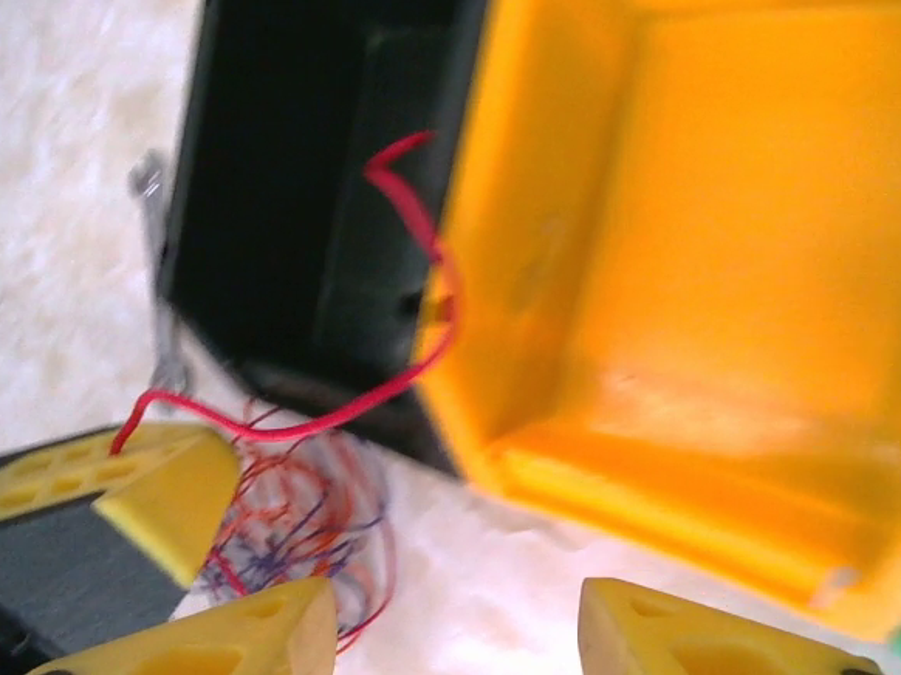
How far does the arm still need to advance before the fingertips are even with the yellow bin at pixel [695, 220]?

about 0.13 m

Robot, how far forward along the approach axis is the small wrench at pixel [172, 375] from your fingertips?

about 0.23 m

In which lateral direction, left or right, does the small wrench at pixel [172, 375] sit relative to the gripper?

left

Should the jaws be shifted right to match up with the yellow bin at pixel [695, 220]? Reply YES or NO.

YES

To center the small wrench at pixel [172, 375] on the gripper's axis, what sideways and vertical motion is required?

left 0.15 m, down 0.07 m

